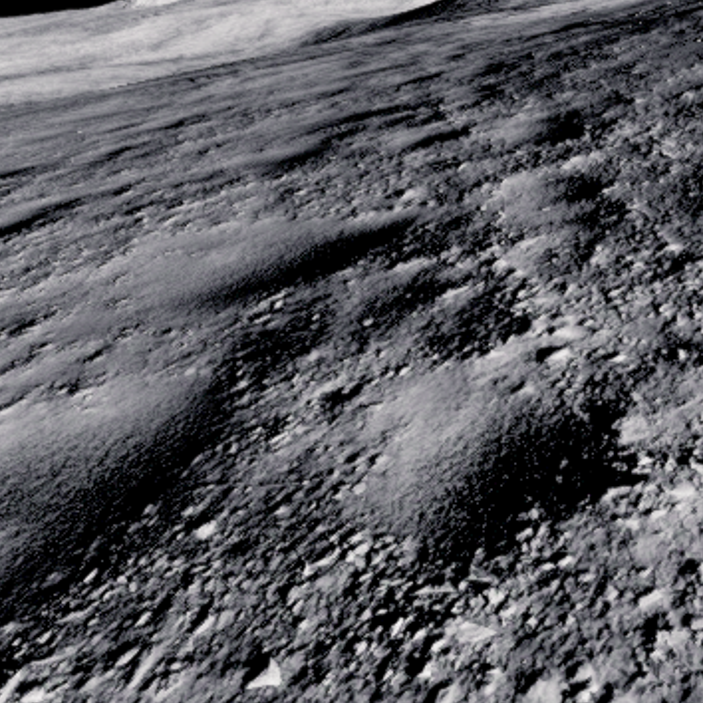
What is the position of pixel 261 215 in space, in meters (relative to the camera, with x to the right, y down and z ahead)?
(-0.54, -0.83, 4.15)

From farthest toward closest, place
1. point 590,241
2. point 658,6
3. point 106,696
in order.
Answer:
point 658,6
point 590,241
point 106,696

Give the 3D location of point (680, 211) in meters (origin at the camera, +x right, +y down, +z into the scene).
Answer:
(1.54, -0.65, 2.86)

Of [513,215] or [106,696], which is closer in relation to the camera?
[106,696]

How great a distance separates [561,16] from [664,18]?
388 inches

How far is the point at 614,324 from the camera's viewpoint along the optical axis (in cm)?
212

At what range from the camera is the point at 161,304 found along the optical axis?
124 inches

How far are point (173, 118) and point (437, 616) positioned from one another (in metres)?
9.32

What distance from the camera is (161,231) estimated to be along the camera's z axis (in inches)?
168

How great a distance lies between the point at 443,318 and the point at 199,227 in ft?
7.42

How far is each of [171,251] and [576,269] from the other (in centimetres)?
234

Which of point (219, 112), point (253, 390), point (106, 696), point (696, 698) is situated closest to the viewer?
point (696, 698)

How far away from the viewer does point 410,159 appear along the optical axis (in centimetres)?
469

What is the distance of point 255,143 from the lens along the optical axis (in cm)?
656

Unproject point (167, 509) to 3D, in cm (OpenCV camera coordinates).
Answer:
(-50, 44, 179)

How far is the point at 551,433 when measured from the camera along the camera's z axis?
5.56 ft

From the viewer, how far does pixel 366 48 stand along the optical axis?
16.0 meters

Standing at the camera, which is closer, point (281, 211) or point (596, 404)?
point (596, 404)

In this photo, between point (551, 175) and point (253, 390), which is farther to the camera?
point (551, 175)

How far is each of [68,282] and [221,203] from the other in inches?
50.0

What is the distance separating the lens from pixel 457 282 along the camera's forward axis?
268 cm

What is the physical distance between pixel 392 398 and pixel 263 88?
10.2 meters

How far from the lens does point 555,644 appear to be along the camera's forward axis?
1.15m
